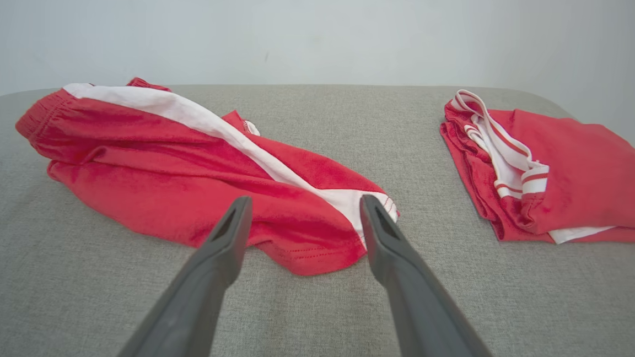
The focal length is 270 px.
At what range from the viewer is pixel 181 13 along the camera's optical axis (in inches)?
21.90

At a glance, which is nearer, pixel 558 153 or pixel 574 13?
pixel 558 153

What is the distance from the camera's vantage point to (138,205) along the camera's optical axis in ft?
0.647

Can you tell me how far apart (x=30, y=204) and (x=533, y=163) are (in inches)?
16.67

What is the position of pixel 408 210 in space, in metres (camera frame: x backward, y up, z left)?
(-0.223, -0.027, -0.075)

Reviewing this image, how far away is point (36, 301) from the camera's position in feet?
0.572

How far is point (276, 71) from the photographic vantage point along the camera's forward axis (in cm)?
61.5

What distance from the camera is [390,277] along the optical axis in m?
0.078

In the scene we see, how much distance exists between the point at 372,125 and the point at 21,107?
0.516m

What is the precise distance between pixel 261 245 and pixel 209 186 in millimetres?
62

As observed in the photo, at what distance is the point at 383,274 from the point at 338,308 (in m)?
0.102

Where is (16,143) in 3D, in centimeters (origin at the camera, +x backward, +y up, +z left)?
(-30.3, 4.2, 35.6)

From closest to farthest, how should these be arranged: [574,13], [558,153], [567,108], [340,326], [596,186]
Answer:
[340,326] < [596,186] < [558,153] < [574,13] < [567,108]

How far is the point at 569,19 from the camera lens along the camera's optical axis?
0.514m

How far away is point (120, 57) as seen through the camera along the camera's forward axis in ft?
2.018

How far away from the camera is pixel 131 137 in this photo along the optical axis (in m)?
0.220

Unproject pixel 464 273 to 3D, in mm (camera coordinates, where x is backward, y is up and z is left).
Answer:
(-184, -67, -104)

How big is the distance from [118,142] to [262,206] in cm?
14.2

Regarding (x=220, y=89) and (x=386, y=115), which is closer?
(x=386, y=115)

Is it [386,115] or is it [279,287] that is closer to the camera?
[279,287]

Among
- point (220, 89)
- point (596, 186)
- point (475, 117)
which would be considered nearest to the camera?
point (596, 186)

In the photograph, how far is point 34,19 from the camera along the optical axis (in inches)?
22.39

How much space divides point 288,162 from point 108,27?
0.631m
